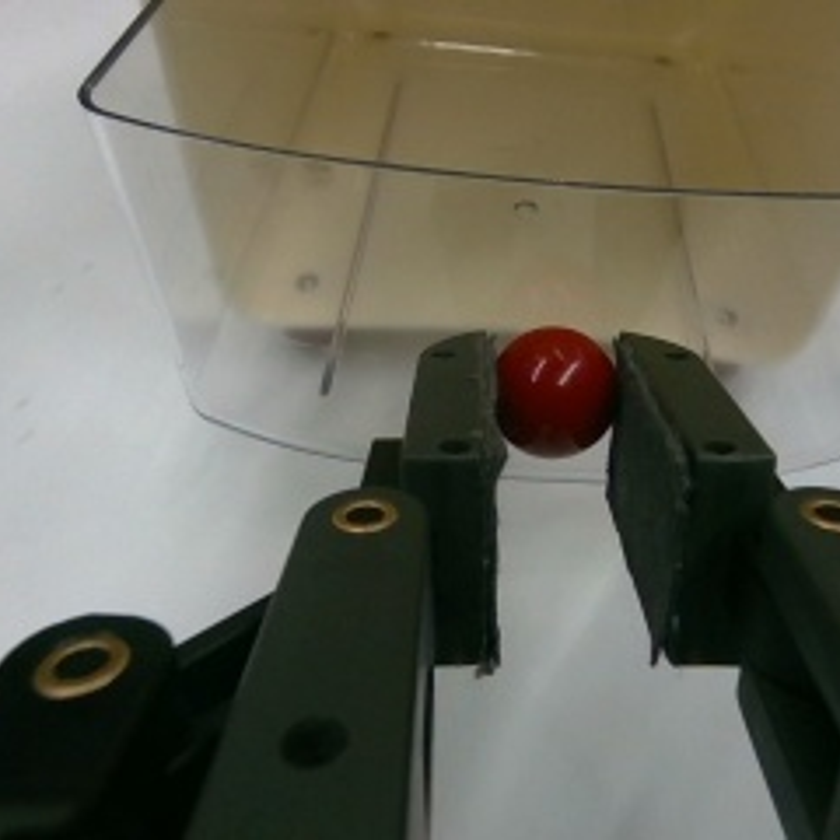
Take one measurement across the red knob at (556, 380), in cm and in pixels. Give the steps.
Physical size: about 1.9 cm
Edge pixels: (556, 327), (556, 456)
Apparent size = 456 - 327 = 129 px
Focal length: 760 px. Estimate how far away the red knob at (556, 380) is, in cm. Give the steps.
Depth = focal length * physical size / apparent size = 760 * 1.9 / 129 = 11.2 cm
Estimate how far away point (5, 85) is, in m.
0.247
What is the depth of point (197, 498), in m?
0.154
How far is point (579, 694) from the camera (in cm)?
13.4
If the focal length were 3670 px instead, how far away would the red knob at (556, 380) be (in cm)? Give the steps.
Depth = focal length * physical size / apparent size = 3670 * 1.9 / 129 = 54.1 cm
